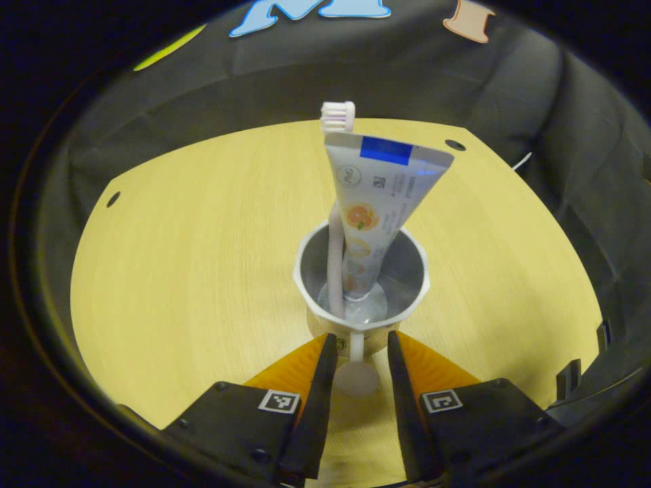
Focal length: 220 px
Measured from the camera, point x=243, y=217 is 11.9 inches away.
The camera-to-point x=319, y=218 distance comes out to 11.6 inches.
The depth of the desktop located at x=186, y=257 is 10.5 inches.
